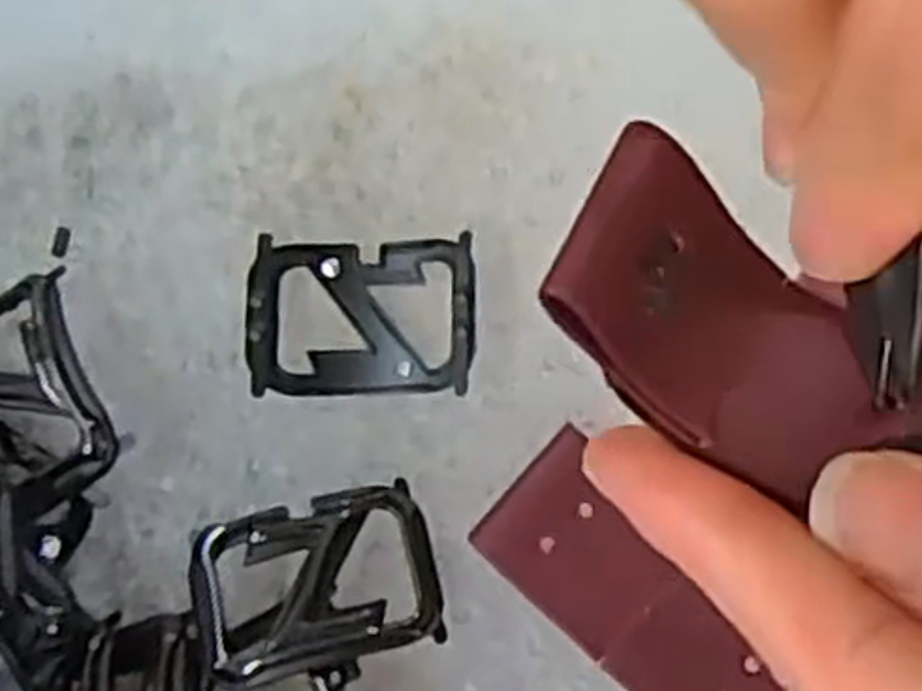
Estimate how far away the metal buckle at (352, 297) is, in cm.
21.9
